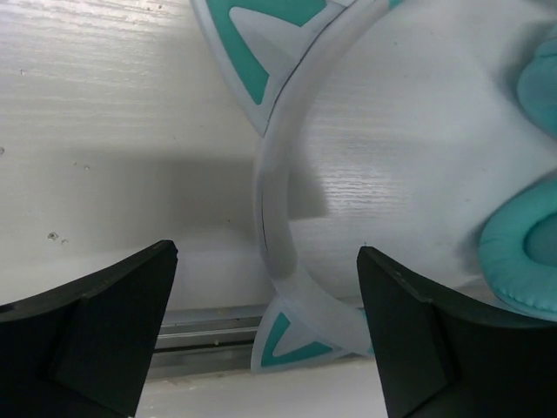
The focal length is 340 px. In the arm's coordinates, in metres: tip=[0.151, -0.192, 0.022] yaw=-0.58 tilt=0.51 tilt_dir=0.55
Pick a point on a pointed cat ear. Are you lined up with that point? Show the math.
Pointed cat ear: pixel (258, 38)
Spot straight below the gripper: (260, 238)
Offset right in the image ≈ -0.003 m
Offset up in the image ≈ 0.083 m
Image right, in the arm's axes = (cos(yaw), sin(yaw)) = (cos(-0.58), sin(-0.58)) = (0.836, -0.548)
Image up, in the arm's axes = (-sin(yaw), cos(yaw)) = (0.548, 0.836)
Move = offset right × image right + offset up × image up = -0.003 × (0.836, -0.548) + 0.083 × (0.548, 0.836) = (0.043, 0.071) m
Target = tip + move = (0.151, -0.192) + (0.043, 0.071) = (0.194, -0.121) m
Length of the move = √(0.043² + 0.071²) = 0.083 m
Lined up (within 0.02 m)? 0.083 ≥ 0.02, so no
